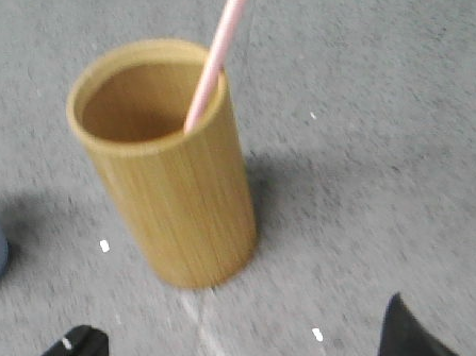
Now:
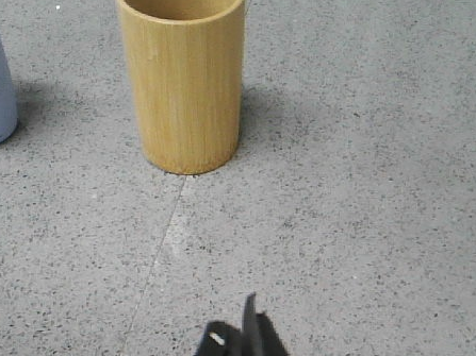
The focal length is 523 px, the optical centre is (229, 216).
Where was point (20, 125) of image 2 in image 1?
[13, 253]
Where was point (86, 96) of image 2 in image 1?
[81, 201]
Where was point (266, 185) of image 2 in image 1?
[301, 287]
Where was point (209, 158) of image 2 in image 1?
[225, 266]
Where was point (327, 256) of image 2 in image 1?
out of view
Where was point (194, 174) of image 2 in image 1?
[212, 286]
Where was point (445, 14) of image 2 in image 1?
out of view
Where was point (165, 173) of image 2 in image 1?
[179, 290]
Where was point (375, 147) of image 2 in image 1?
[426, 210]
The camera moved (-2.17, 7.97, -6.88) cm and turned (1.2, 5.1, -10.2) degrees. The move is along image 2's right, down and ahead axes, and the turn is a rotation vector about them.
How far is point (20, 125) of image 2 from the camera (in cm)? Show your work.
Match in image 1: (13, 253)
Lens distortion: small
With the camera's turn undone = (13, 253) rotated by (-1.2, -5.1, 10.2) degrees = (-48, 221)
Disparity in y = 221 − 125 = 96 px
Pixels from centre = 221 − 216 = 5 px
Depth = (focal length × move down − pixels from centre × move ahead) ÷ disparity = (523 × 7.97 − 5 × (-6.88)) ÷ 96 = (4168.31 − (-34.4)) ÷ 96 = 4202.71 ÷ 96 = 43.8 cm
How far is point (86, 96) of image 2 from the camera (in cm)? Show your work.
Match in image 1: (81, 201)
Lens distortion: small
With the camera's turn undone = (81, 201) rotated by (-1.2, -5.1, 10.2) degrees = (34, 181)
Disparity in y = 181 − 96 = 85 px
Pixels from centre = 181 − 216 = -35 px
Depth = (focal length × move down − pixels from centre × move ahead) ÷ disparity = (523 × 7.97 − (-35) × (-6.88)) ÷ 85 = (4168.31 − 240.8) ÷ 85 = 3927.51 ÷ 85 = 46.2 cm
